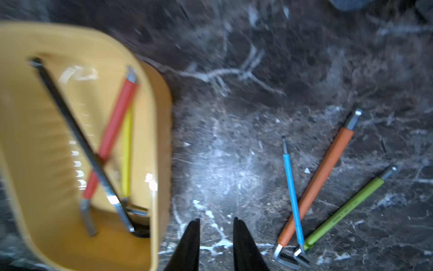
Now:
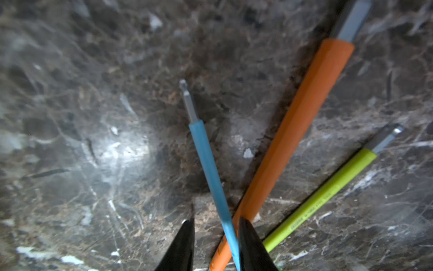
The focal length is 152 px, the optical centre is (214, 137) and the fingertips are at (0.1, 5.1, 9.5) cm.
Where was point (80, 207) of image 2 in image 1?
[226, 184]
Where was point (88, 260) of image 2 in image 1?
[216, 217]
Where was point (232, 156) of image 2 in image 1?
[299, 171]
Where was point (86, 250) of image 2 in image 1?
[218, 209]
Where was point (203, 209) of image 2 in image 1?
[279, 198]
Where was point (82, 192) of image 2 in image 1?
[230, 177]
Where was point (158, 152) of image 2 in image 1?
[266, 164]
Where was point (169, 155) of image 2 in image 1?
[270, 166]
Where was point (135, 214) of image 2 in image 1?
[247, 193]
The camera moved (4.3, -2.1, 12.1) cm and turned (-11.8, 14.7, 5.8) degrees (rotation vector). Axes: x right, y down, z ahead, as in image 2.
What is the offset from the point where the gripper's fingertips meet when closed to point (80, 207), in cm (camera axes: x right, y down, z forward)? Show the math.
Same point in image 1: (226, 184)
Lens distortion: small
With the camera's turn undone = (226, 184) rotated by (11.8, -14.7, -5.8) degrees = (190, 152)
Shift in x = 190 - 80 = 110 px
Pixels from centre = 190 - 214 = -24 px
Depth = (focal length * move right - pixels from centre * move ahead) / shift = (152 * 4.3 - (-24) * 12.1) / 110 = (653.6 - (-290.4)) / 110 = 944 / 110 = 8.6 cm
Right of the camera ≈ -7.6 cm
Down from the camera ≈ 3.7 cm
Offset = (right, down, depth) - fingertips = (-7.6, 3.7, 8.6) - (0.1, 5.1, 9.5) = (-7.7, -1.4, -0.9) cm
Between the fingers? no
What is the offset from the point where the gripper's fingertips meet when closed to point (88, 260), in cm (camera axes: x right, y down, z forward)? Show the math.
Same point in image 1: (216, 217)
Lens distortion: small
With the camera's turn undone = (216, 217) rotated by (11.8, -14.7, -5.8) degrees = (184, 183)
Shift in x = 184 - 88 = 96 px
Pixels from centre = 184 - 214 = -30 px
Depth = (focal length * move right - pixels from centre * move ahead) / shift = (152 * 4.3 - (-30) * 12.1) / 96 = (653.6 - (-363)) / 96 = 1016.6 / 96 = 10.6 cm
Right of the camera ≈ -8.8 cm
Down from the camera ≈ 8.0 cm
Offset = (right, down, depth) - fingertips = (-8.8, 8.0, 10.6) - (0.1, 5.1, 9.5) = (-8.9, 2.9, 1.1) cm
Between the fingers? no
